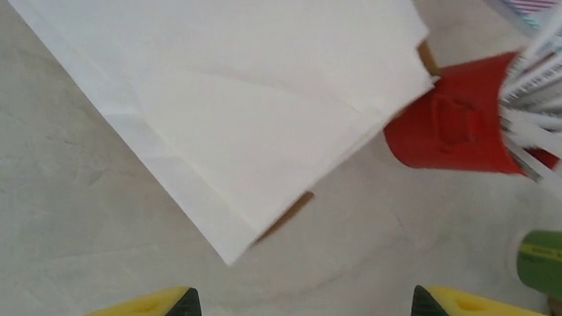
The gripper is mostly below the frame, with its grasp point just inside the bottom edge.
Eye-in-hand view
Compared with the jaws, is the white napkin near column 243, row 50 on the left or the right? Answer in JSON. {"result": "left"}
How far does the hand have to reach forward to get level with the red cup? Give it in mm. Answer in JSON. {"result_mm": 197}
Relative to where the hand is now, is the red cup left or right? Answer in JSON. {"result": "right"}
